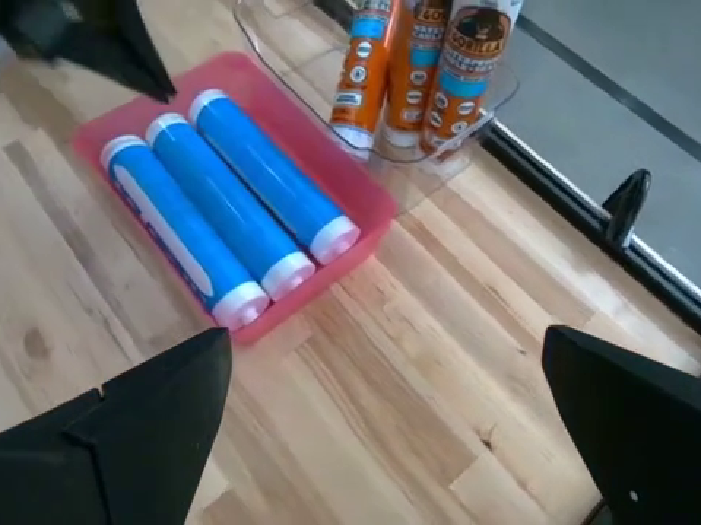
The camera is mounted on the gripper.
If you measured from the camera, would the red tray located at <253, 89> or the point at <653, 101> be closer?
The red tray located at <253, 89>.
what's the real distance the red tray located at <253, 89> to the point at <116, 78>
Approximately 9.6 inches.
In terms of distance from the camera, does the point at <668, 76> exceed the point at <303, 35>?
Yes.
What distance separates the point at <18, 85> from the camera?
Approximately 21.1 inches.
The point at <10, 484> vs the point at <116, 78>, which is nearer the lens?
The point at <10, 484>.
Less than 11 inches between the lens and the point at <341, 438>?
No.
